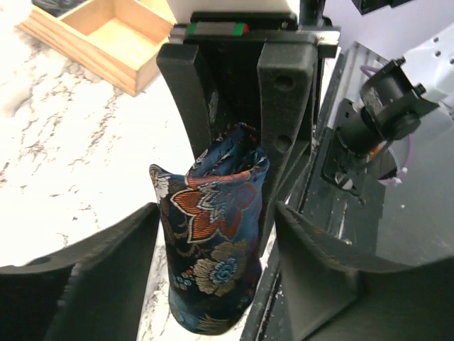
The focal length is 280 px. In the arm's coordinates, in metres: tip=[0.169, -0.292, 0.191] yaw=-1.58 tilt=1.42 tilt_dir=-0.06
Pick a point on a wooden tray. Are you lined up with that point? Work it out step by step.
Wooden tray: at (114, 37)
Where the gripper would land if lowered vertically: (216, 209)
Gap right in the picture: about -0.122 m
Gap up in the picture: about 0.326 m
Picture right, in the arm's axes = (cos(yaw), sin(yaw)) = (cos(-1.58), sin(-1.58)) = (-0.009, -1.000)
Picture up, in the arm's axes = (-sin(yaw), cos(yaw)) = (1.000, -0.009)
Move = gap right * picture right + gap up * picture up = -0.122 * (-0.009, -1.000) + 0.326 * (1.000, -0.009) = (0.327, 0.119) m
Goal = tip + move = (0.169, -0.292) + (0.327, 0.119) = (0.496, -0.173) m
Length of the move = sqrt(0.327^2 + 0.119^2) = 0.348 m
Lined up (within 0.02 m)? 0.348 >= 0.02, so no
